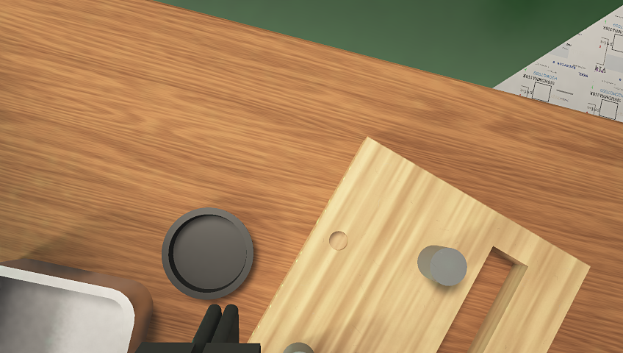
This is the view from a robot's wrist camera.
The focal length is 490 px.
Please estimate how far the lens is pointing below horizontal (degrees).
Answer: 85°
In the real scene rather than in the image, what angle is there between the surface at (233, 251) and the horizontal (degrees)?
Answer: 0°
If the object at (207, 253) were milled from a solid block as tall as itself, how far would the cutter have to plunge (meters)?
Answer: 0.009 metres
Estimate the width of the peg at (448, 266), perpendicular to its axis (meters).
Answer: 0.021 metres
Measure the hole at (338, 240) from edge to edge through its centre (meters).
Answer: 0.012 metres
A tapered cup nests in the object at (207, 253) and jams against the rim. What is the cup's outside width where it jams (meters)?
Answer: 0.048 metres
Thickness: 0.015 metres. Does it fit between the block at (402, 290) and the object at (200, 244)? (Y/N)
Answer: Y
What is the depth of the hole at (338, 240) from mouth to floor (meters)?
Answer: 0.005 metres
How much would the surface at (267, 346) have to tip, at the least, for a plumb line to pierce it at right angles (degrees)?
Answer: 0°
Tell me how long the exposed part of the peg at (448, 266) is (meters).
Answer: 0.027 metres
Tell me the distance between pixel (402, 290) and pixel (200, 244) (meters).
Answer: 0.129 metres
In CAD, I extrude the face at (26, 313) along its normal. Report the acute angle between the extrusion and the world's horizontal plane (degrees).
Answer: 90°
